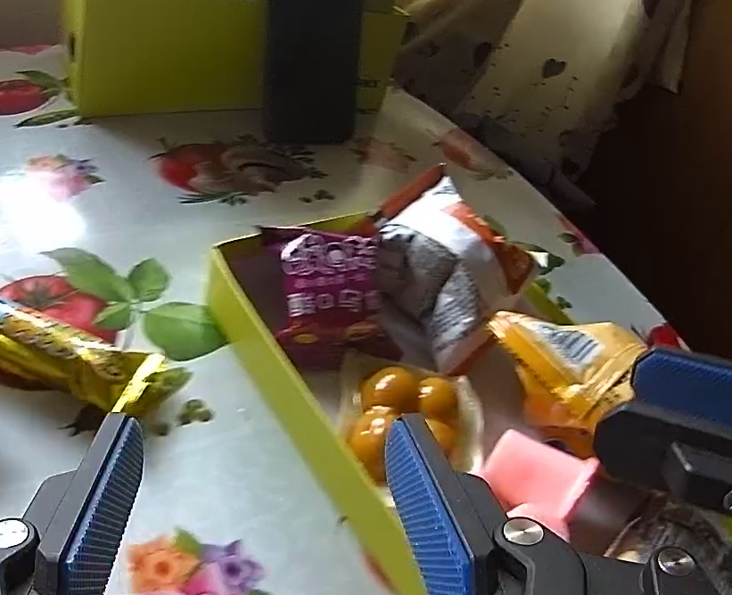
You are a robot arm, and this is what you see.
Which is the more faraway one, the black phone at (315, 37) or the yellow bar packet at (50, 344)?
It's the black phone.
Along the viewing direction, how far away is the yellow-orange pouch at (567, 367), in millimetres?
That's 209 mm.
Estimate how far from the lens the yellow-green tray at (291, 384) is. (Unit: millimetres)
Estimated at 199 mm.
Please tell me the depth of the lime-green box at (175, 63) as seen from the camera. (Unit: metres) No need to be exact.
I'd say 0.35 m.
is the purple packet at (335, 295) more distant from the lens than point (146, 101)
no
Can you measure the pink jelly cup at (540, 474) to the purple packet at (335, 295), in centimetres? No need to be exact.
The distance is about 11 cm.
